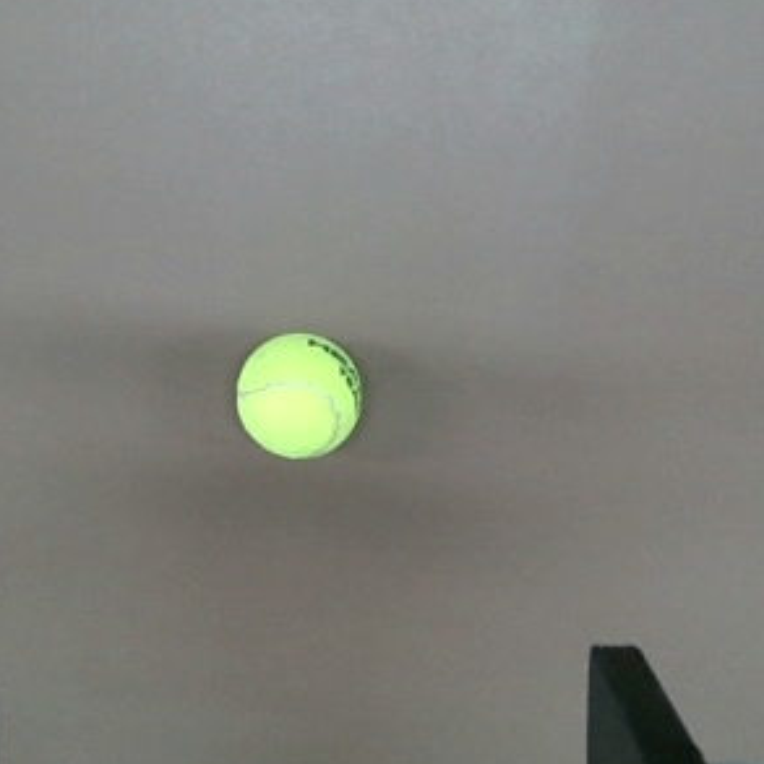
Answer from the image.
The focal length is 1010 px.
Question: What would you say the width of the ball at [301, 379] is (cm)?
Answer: Best guess: 6.2 cm.

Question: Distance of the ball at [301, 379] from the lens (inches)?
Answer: Close to 19.5 in.

